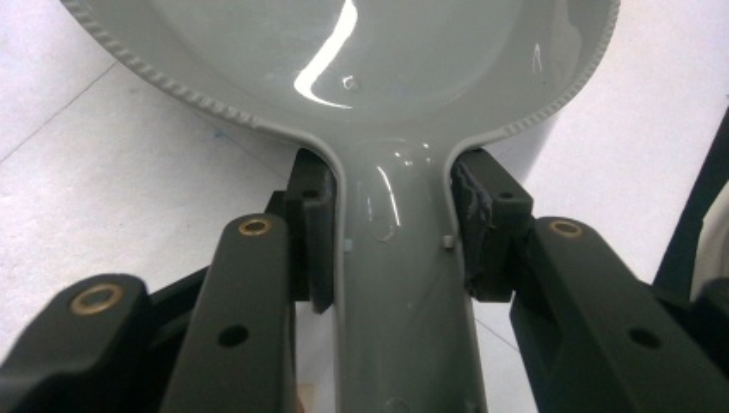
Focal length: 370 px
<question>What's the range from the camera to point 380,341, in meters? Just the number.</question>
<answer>0.080</answer>
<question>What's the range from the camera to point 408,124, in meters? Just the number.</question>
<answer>0.110</answer>
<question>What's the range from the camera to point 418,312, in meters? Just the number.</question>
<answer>0.082</answer>
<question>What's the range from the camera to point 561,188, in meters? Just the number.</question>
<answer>0.141</answer>
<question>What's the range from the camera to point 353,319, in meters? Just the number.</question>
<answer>0.082</answer>
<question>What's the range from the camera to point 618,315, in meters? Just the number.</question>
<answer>0.055</answer>
